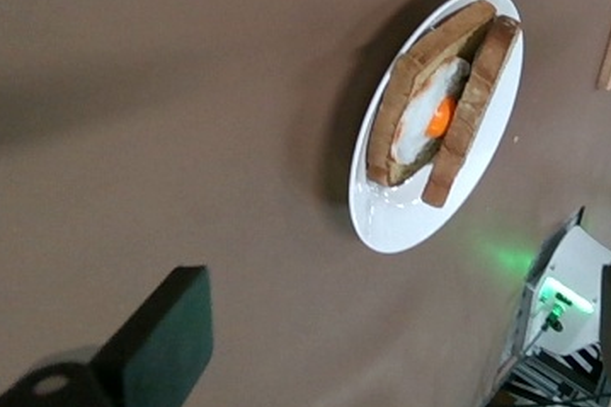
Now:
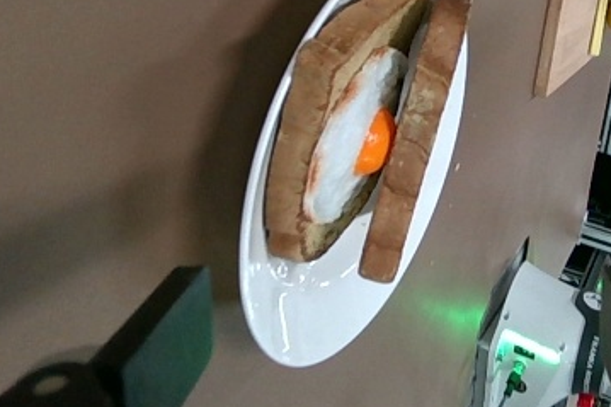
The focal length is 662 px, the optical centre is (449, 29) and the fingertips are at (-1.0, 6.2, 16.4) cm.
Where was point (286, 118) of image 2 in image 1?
[386, 97]
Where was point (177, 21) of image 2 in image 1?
[330, 35]
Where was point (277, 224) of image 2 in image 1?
[374, 160]
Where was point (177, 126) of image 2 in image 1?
[323, 95]
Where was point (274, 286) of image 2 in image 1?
[368, 199]
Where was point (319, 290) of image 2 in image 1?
[396, 208]
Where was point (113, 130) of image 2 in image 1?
[291, 94]
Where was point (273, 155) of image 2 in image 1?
[375, 118]
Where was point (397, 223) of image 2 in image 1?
[448, 171]
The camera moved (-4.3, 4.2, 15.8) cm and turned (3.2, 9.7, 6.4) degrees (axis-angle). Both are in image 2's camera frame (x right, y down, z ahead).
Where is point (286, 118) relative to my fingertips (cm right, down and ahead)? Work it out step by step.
Same point in image 1: (386, 97)
Lens distortion: small
With the camera's turn undone = (386, 97) rotated by (-3.2, -9.7, -6.4) degrees = (280, 151)
Shift in y = 151 - 118 = 33 px
Pixels from centre = 151 - 29 = 122 px
Depth = (focal length · move down - pixels from centre · move ahead) / shift = (662 · 4.2 - 122 · 15.8) / 33 = (2780.4 - 1927.6) / 33 = 852.8 / 33 = 25.8 cm
Right of the camera = (x - centre x) · depth / focal length = (286 - 449) · 25.8 / 662 = -6.4 cm
Down from the camera = (y - centre y) · depth / focal length = (118 - 29) · 25.8 / 662 = 3.5 cm
Offset = (right, down, depth) - fingertips = (-6.4, 3.5, 25.8) - (-1.0, 6.2, 16.4) = (-5.4, -2.7, 9.4) cm
Between the fingers? no
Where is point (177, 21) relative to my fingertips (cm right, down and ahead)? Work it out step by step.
Same point in image 1: (330, 35)
Lens distortion: small
With the camera's turn undone = (330, 35) rotated by (-3.2, -9.7, -6.4) degrees = (213, 94)
Shift in y = 94 - 21 = 73 px
Pixels from centre = 94 - 29 = 65 px
Depth = (focal length · move down - pixels from centre · move ahead) / shift = (662 · 4.2 - 65 · 15.8) / 73 = (2780.4 - 1027) / 73 = 1753.4 / 73 = 24.0 cm
Right of the camera = (x - centre x) · depth / focal length = (177 - 449) · 24.0 / 662 = -9.9 cm
Down from the camera = (y - centre y) · depth / focal length = (21 - 29) · 24.0 / 662 = -0.3 cm
Offset = (right, down, depth) - fingertips = (-9.9, -0.3, 24.0) - (-1.0, 6.2, 16.4) = (-8.9, -6.5, 7.6) cm
Between the fingers? no
